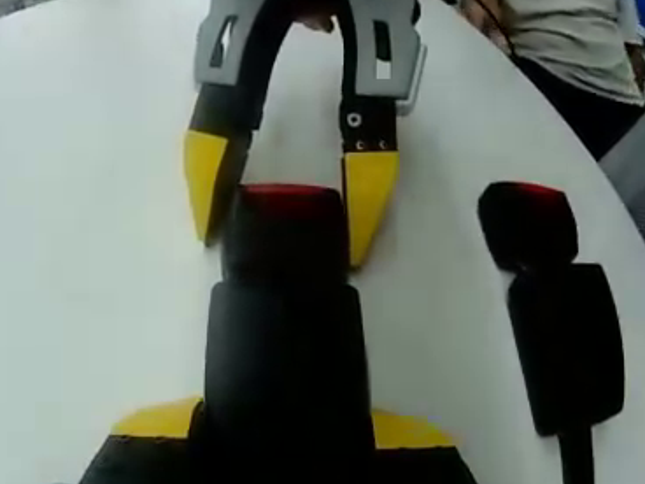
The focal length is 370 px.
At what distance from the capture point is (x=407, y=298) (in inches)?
6.29

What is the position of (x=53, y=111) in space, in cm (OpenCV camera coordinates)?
(-20.5, -10.2, 21.8)

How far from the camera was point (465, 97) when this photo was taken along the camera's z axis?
28.1cm

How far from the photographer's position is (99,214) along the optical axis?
166mm

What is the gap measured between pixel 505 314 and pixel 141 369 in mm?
162

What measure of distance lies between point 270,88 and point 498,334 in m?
0.21

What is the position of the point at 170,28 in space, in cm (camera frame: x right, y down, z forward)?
(-15.1, -22.2, 31.5)

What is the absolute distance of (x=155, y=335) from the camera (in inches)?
5.29

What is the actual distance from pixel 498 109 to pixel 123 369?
12.63 inches

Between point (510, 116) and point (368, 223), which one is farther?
point (510, 116)

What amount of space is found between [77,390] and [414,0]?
216 millimetres

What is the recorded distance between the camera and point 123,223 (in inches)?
6.48

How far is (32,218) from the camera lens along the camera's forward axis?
158 millimetres

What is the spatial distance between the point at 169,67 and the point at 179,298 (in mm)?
213

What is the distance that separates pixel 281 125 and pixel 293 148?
24 millimetres

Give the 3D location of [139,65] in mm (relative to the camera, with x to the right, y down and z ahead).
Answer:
(-152, -151, 261)

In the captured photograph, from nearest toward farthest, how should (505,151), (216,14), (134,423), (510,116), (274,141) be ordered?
1. (134,423)
2. (216,14)
3. (274,141)
4. (505,151)
5. (510,116)

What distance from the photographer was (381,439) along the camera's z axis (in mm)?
92

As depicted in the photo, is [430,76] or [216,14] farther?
[430,76]

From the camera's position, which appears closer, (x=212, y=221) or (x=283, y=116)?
(x=212, y=221)

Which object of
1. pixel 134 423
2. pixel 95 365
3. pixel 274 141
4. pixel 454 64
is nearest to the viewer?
pixel 134 423

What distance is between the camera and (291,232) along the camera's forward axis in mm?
143

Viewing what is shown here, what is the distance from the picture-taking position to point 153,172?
0.19m
